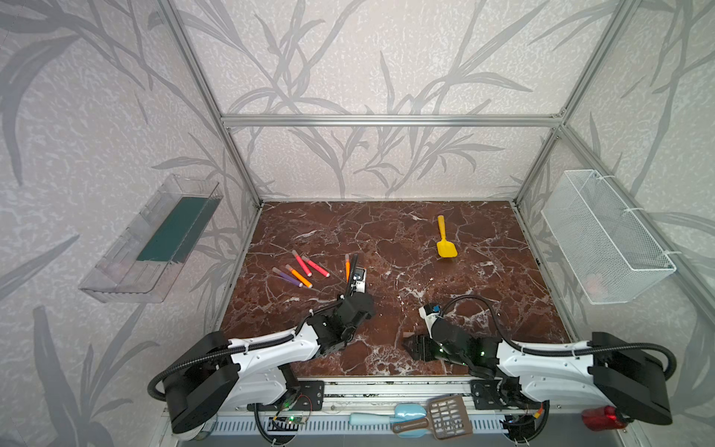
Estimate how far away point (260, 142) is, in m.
1.049
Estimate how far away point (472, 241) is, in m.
1.098
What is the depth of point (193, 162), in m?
0.864
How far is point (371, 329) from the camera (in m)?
0.871
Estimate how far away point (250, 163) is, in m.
1.120
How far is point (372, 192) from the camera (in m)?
1.249
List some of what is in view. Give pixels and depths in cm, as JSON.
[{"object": "purple highlighter", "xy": [276, 270], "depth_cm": 100.1}, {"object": "orange highlighter lone", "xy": [308, 284], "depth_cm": 96.5}, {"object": "aluminium front rail", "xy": [343, 392], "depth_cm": 76.5}, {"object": "brown slotted litter scoop", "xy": [448, 418], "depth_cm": 72.4}, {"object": "yellow plastic scoop", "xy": [446, 249], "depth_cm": 106.0}, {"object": "white wire basket", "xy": [606, 263], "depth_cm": 78.4}]
